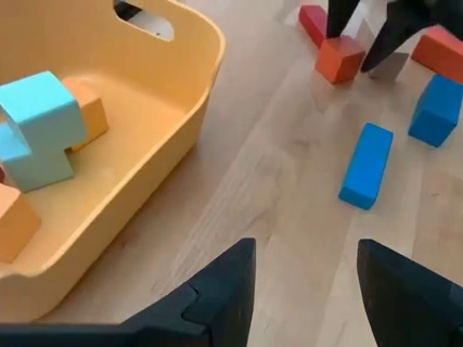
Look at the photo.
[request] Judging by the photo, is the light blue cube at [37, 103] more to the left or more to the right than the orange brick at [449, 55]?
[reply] Left.
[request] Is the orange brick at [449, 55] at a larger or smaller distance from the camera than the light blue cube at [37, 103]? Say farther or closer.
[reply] Farther.
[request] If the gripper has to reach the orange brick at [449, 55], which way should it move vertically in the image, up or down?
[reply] Up.
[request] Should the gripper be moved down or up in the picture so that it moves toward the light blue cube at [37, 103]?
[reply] Up.
